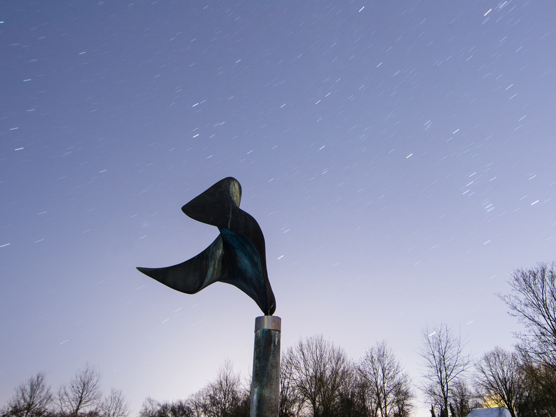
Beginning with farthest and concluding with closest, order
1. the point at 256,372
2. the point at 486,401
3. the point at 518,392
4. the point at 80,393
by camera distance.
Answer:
the point at 486,401 → the point at 518,392 → the point at 80,393 → the point at 256,372

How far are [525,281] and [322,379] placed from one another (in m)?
22.4

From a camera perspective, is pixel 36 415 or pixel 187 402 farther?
pixel 187 402

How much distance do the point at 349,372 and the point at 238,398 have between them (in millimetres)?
14897

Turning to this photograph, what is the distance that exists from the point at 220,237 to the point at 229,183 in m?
1.15

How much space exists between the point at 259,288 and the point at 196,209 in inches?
71.2

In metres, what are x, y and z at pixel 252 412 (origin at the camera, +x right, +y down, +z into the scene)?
(-0.35, 3.03, 5.58)

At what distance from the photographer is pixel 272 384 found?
222 inches

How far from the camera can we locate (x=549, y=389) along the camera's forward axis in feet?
67.9

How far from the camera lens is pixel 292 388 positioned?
41093 millimetres

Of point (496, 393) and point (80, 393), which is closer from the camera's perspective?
point (80, 393)

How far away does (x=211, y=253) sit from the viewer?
7.33 m

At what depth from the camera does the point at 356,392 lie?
138 feet

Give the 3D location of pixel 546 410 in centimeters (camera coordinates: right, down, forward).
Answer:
(3364, 2532, 4286)

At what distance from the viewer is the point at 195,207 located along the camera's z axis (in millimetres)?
6025

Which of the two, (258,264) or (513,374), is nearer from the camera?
(258,264)

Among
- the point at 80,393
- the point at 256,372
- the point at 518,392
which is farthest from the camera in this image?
the point at 518,392

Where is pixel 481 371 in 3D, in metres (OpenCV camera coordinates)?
(31.43, 25.25, 53.84)

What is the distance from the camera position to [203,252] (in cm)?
736

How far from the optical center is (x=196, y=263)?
7.26 m

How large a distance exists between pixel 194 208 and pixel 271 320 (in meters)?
2.20

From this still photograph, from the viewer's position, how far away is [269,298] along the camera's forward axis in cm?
648

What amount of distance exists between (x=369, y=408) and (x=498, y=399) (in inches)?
1200
